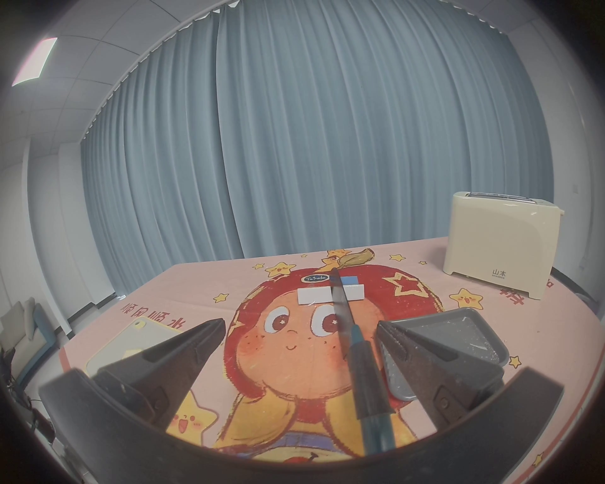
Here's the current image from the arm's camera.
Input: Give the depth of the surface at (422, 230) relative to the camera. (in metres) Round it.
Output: 0.92m or so.
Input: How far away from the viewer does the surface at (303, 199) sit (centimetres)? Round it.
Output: Around 95cm.
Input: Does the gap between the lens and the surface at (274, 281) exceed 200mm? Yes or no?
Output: yes
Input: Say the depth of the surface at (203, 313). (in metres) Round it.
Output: The depth is 0.29m.
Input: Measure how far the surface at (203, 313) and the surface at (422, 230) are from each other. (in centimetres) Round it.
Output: I'd say 119cm.
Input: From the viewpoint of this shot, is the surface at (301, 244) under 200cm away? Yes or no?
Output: yes
